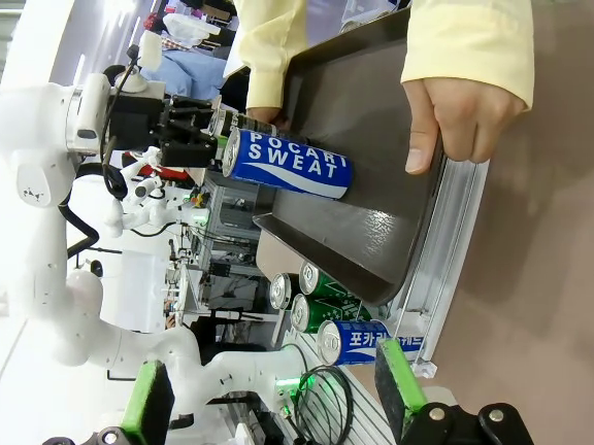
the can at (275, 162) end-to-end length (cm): 14.4
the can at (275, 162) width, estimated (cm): 5.0
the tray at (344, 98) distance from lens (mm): 447
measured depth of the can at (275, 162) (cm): 37.7
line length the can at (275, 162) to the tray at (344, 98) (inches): 5.9
